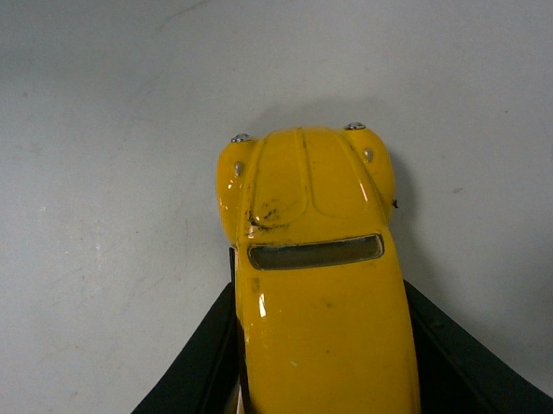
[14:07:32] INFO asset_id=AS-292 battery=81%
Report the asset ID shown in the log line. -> AS-292
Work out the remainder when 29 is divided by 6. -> The remainder is 5.
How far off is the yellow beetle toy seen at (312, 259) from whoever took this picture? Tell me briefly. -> Looks like 8.2 cm.
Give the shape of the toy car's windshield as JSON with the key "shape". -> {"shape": "rounded rectangle"}
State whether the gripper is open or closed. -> Closed around the toy car
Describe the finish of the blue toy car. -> The toy car is yellow, and glossy.
